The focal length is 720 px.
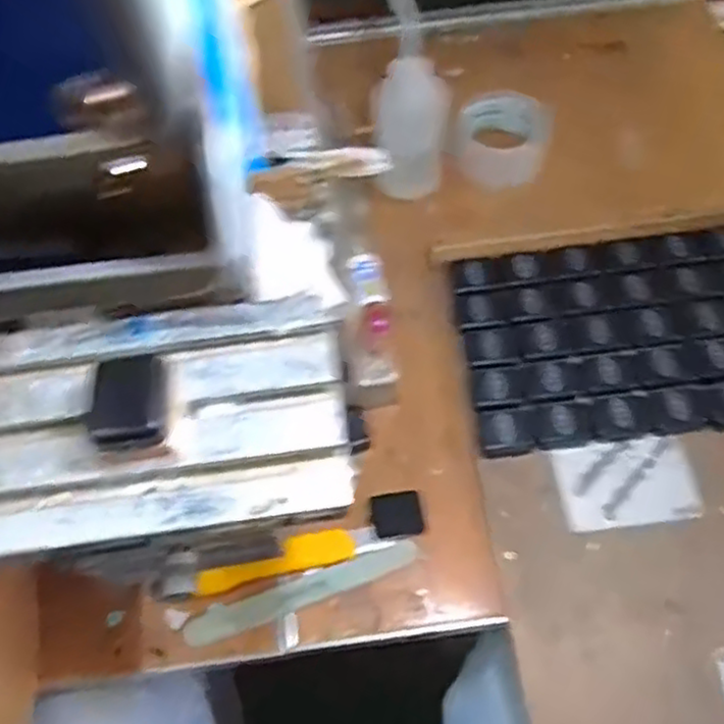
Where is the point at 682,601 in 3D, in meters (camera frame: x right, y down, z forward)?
(0.228, 0.170, 0.510)

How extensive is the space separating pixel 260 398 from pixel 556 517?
0.895ft

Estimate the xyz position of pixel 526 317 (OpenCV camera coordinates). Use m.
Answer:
(0.142, -0.038, 0.620)

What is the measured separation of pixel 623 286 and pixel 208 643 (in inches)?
17.61

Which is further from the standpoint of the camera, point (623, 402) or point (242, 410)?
point (623, 402)

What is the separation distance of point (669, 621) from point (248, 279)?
1.224 feet

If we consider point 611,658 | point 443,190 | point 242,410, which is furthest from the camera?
point 443,190

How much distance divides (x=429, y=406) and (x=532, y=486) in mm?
108

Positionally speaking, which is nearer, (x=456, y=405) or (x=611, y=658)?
(x=611, y=658)

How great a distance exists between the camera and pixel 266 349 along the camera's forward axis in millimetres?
380

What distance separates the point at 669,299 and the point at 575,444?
0.161 m

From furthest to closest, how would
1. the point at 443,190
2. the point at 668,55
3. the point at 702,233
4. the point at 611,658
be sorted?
the point at 668,55, the point at 443,190, the point at 702,233, the point at 611,658

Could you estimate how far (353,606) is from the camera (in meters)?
0.528

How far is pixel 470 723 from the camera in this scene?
59.3cm

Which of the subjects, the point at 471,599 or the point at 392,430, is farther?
the point at 392,430

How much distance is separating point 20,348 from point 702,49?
812 millimetres

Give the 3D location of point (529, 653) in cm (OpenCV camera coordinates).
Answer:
(11.4, 19.7, 48.7)

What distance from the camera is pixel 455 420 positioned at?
0.593m

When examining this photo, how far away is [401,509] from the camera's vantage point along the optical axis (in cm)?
55.3

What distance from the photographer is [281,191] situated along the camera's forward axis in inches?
20.77

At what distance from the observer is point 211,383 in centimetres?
37.0

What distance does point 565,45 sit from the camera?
0.847 metres

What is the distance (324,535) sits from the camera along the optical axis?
0.543 metres
